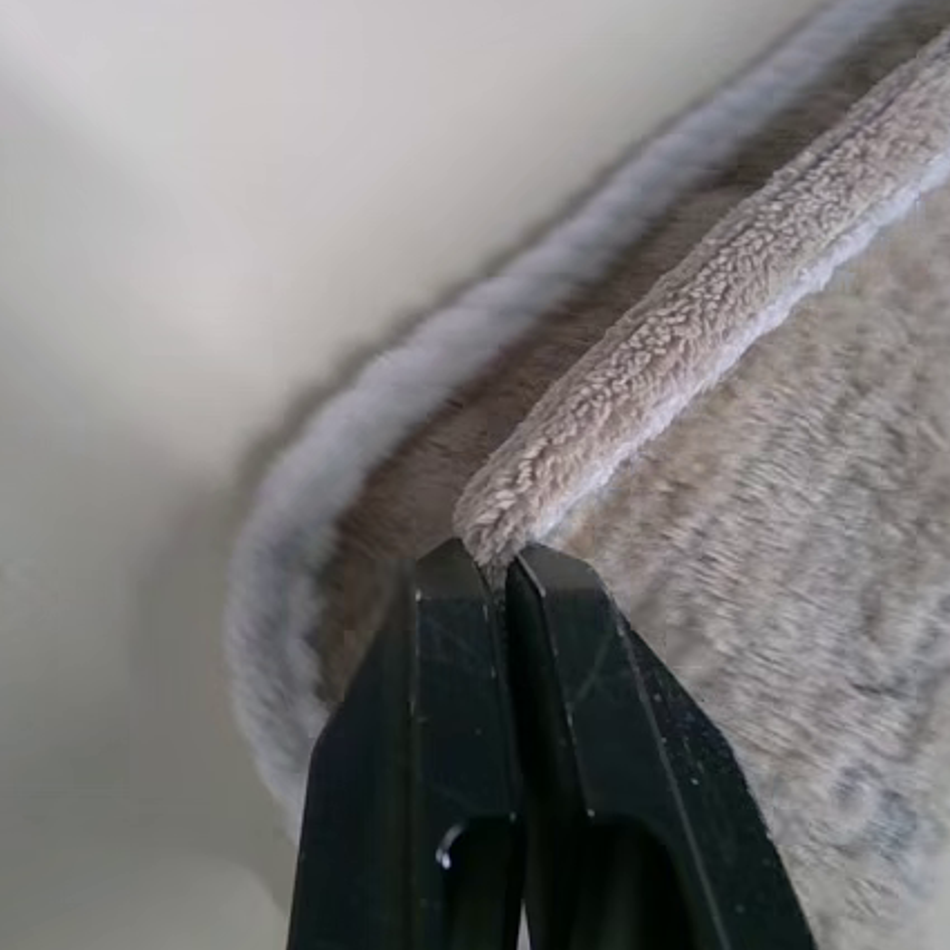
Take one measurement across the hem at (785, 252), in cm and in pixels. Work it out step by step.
True span ≈ 1.4 cm
Edges: (742, 204), (818, 289)
Apparent span = √((818 - 742)² + (289 - 204)²) = 114 px
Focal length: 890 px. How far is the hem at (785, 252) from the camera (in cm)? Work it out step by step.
Distance = focal length · true span / apparent span = 890 · 1.4 / 114 = 10.9 cm
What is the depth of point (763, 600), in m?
0.106
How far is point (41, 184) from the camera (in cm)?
10.9
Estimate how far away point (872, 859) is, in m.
0.112
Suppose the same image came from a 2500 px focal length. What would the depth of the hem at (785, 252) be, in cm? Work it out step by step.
Distance = focal length · true span / apparent span = 2500 · 1.4 / 114 = 30.7 cm
